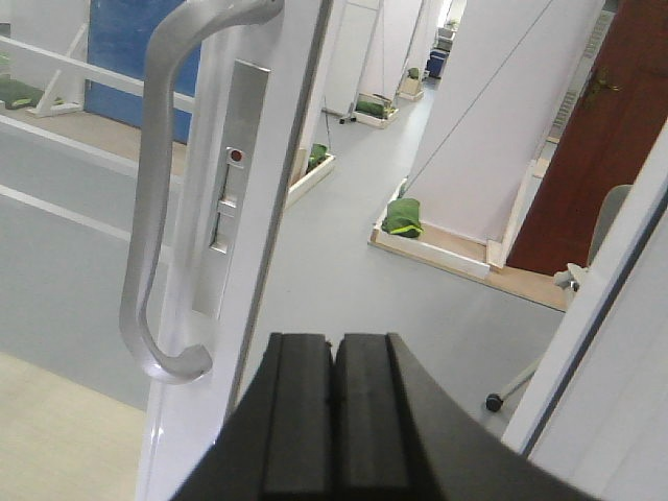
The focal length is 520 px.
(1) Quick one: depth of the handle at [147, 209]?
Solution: 0.363 m
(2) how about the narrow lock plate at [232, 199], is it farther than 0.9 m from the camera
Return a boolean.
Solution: False
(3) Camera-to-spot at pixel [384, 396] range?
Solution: 0.094 m
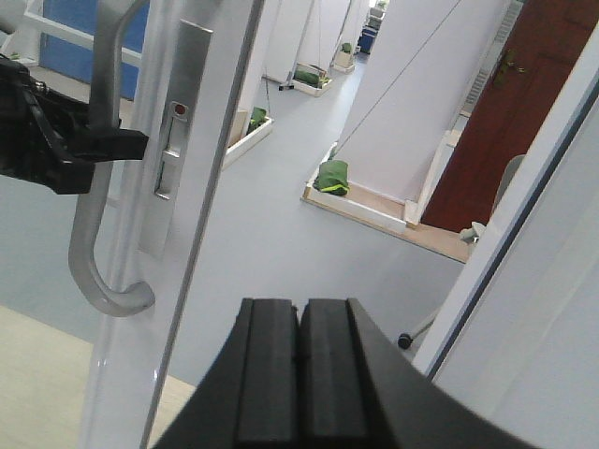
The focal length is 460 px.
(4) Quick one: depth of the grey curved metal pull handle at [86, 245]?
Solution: 0.398 m
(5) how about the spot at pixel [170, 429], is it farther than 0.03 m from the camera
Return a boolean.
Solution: True
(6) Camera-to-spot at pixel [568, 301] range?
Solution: 0.373 m
